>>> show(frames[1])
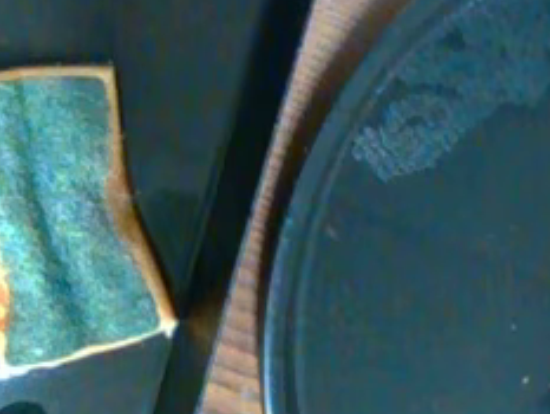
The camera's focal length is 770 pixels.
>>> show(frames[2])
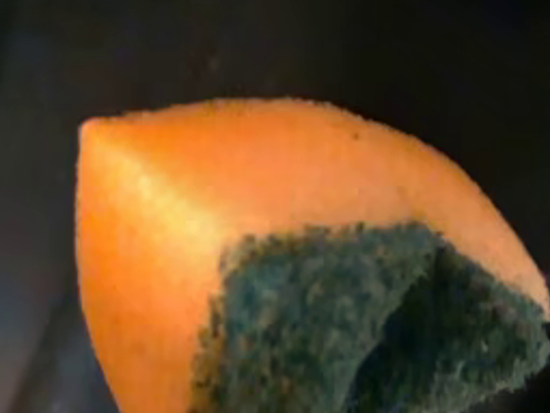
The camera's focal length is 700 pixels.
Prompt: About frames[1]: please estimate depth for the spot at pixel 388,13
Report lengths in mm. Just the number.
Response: 295

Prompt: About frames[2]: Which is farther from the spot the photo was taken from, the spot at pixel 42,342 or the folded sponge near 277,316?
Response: spot at pixel 42,342

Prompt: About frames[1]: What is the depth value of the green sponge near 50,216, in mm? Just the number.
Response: 252

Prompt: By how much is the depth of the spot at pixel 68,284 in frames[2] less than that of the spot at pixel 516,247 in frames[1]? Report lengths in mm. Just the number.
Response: 117

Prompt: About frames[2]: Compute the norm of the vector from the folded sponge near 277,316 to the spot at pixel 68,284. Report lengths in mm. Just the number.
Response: 149

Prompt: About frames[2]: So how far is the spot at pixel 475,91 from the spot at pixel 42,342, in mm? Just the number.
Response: 139

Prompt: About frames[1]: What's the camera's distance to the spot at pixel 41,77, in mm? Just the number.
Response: 251

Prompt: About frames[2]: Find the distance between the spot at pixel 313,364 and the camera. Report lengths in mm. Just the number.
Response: 64

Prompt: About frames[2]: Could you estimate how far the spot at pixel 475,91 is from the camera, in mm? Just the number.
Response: 183

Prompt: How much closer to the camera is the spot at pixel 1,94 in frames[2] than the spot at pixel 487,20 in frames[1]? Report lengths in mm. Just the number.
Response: 106

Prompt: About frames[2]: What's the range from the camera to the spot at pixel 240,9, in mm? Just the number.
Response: 187

